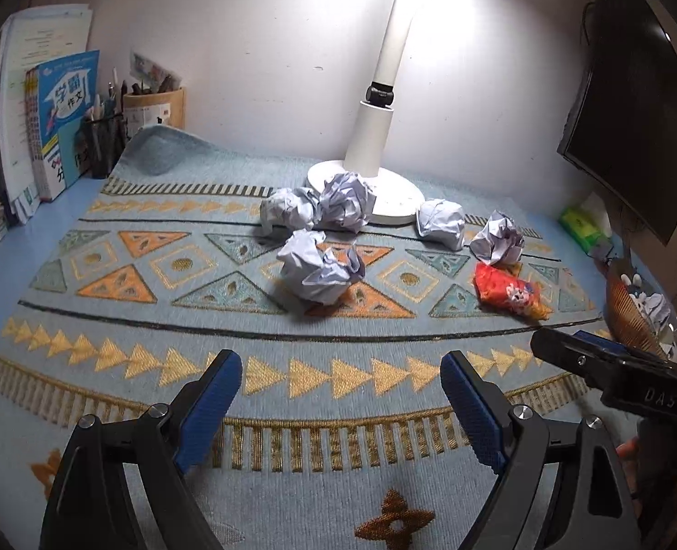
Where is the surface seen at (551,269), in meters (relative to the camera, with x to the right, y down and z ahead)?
(0.313, -0.008, 0.327)

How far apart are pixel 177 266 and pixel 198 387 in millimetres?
153

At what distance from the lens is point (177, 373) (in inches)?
5.47

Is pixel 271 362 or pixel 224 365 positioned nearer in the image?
pixel 224 365

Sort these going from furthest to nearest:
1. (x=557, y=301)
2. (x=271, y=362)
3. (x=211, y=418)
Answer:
(x=557, y=301)
(x=271, y=362)
(x=211, y=418)

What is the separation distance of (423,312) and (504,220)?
15.8cm

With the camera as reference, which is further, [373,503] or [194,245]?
[194,245]

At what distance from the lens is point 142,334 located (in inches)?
5.91

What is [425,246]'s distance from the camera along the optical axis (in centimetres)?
29.0

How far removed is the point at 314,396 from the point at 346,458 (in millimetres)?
41

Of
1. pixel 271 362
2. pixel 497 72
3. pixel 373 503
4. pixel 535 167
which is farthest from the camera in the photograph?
pixel 535 167

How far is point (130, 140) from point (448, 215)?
1.294 feet

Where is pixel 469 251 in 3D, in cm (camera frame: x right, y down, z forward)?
(15.3, -2.8, 30.4)

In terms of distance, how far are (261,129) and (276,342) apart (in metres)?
0.33

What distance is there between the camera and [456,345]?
0.647ft

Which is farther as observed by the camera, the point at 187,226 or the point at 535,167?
the point at 535,167

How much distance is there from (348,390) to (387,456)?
4.6cm

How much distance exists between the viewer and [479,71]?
0.31 m

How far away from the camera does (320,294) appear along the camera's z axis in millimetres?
182

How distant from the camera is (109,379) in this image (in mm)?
120

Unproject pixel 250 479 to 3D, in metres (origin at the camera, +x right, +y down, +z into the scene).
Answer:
(-0.043, 0.101, 0.107)

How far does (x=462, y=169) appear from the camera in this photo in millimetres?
434

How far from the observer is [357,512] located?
0.338 feet
